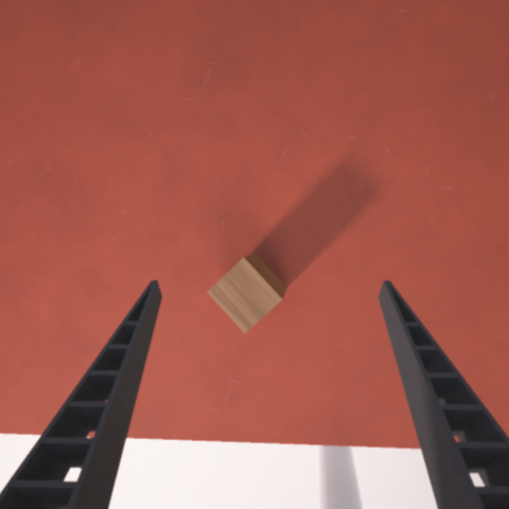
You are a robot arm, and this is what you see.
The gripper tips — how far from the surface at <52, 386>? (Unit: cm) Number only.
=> 32.6
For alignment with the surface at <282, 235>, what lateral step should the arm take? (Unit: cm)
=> 1.5 right
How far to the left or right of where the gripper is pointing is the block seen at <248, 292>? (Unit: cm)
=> 1.4 left
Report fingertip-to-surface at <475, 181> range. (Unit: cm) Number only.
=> 23.1
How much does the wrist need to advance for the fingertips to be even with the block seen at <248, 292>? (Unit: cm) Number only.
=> 6.9
